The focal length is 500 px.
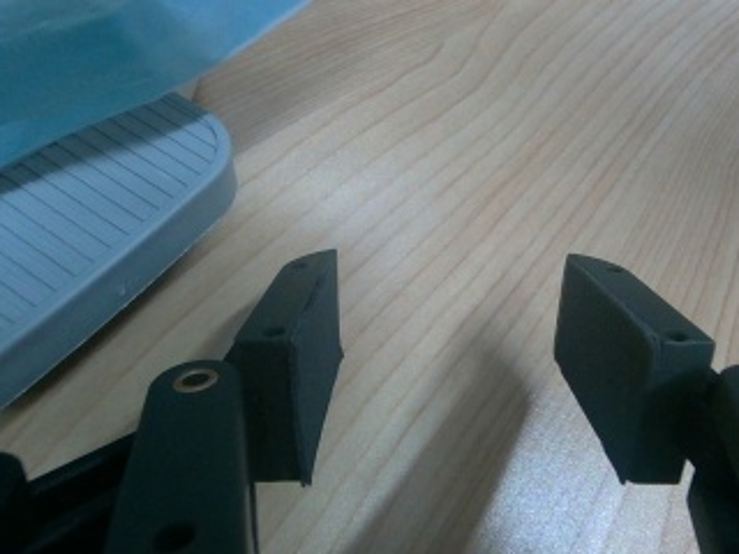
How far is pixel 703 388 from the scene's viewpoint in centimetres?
6.7

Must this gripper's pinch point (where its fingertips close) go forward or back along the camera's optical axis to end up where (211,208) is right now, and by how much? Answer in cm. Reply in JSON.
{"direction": "back", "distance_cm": 2.1}

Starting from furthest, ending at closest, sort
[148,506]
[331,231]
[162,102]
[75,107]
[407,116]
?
[407,116] → [331,231] → [162,102] → [75,107] → [148,506]

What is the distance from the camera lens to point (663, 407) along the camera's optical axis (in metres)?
0.068

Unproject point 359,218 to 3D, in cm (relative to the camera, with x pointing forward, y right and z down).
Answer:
(12.9, -0.2, -1.5)

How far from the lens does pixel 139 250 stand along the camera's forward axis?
8.2 centimetres

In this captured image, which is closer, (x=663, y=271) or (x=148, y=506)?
(x=148, y=506)

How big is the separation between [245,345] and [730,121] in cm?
20.1

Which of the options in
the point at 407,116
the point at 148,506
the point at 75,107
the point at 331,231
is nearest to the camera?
the point at 148,506

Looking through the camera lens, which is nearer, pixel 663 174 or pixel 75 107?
pixel 75 107

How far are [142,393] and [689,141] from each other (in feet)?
0.608

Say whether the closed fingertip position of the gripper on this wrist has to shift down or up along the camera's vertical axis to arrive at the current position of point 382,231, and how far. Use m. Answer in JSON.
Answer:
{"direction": "up", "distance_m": 0.019}

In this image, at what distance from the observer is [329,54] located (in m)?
0.161

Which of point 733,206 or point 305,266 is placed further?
point 733,206

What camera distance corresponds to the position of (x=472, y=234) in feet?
0.434

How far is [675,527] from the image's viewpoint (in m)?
0.099

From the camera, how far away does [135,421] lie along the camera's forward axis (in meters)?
0.097

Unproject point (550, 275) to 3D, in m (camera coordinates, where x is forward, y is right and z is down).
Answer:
(0.129, 0.048, 0.000)

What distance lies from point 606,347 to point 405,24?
0.470ft

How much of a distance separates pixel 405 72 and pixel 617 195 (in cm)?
7.8

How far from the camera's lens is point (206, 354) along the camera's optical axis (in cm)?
10.6

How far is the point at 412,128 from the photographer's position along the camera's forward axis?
150 mm

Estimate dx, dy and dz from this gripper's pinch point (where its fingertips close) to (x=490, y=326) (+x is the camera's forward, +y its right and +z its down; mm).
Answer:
(6, 12, 4)

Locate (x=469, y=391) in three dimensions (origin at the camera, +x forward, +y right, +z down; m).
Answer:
(0.109, 0.022, 0.025)

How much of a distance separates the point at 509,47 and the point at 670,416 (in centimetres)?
15.3

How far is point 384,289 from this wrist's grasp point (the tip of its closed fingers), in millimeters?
16
